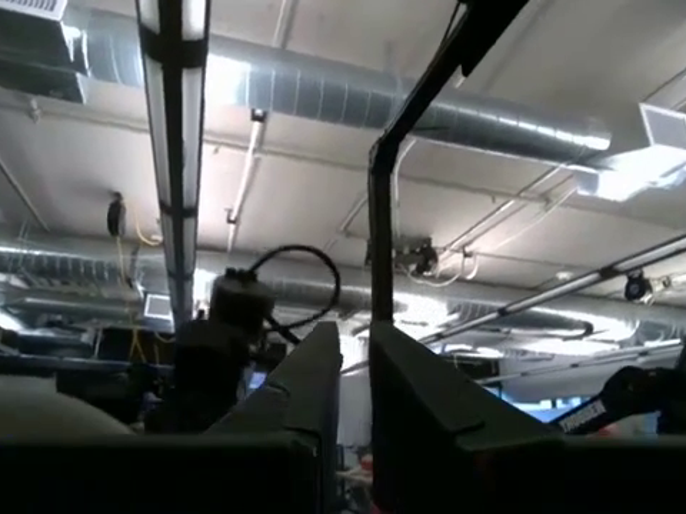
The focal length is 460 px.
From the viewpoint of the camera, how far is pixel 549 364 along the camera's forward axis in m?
5.889

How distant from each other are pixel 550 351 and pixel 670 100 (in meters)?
3.828

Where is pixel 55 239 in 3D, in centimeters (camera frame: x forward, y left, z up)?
(436.2, 282.1, 17.5)

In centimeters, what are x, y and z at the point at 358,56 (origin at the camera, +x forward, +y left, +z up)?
(251.0, -7.7, 108.1)

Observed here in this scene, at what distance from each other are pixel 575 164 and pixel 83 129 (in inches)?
123.01

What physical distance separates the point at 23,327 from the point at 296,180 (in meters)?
4.020

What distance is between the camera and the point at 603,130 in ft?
8.181

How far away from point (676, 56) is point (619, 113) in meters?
0.361

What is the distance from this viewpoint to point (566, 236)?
425.4 cm

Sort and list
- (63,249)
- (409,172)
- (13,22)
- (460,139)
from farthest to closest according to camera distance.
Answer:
(63,249)
(409,172)
(460,139)
(13,22)

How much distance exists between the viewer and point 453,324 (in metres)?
5.313

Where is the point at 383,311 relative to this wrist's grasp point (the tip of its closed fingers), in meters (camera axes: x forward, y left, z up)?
(0.799, -0.074, -0.087)

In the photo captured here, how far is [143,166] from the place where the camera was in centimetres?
346.1

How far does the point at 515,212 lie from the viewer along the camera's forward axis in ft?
12.854

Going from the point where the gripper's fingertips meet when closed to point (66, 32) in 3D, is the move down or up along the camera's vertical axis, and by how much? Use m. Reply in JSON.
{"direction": "up", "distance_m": 0.920}

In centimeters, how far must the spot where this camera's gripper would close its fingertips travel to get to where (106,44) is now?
215.4

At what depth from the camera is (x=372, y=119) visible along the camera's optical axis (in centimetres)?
220.5

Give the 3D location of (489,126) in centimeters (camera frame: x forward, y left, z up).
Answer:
(231.1, -71.2, 63.9)

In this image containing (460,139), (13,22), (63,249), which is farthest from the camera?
(63,249)

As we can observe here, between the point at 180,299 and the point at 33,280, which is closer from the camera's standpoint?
the point at 180,299

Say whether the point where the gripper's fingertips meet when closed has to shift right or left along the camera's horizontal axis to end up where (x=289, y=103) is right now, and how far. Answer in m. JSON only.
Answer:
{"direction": "left", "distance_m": 0.252}

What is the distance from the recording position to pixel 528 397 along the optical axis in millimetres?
5657

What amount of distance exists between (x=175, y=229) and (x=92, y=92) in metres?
1.044

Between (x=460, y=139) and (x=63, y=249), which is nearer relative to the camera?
(x=460, y=139)

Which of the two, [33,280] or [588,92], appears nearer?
[588,92]

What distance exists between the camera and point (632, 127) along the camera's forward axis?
2.645 meters

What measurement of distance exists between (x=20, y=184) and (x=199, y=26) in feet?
10.666
